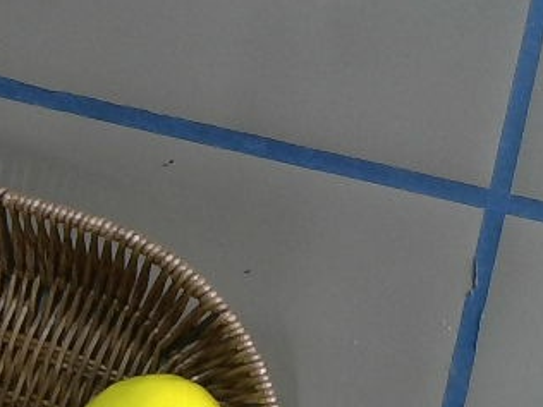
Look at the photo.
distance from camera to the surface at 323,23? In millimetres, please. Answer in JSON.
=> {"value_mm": 388}
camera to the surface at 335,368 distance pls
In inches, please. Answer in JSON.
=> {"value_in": 15.0}
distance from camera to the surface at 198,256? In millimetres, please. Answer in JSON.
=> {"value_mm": 387}
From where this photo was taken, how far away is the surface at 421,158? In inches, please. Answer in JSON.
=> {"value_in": 15.0}
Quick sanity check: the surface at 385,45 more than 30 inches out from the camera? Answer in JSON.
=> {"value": false}
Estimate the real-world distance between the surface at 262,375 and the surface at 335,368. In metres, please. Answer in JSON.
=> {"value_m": 0.056}
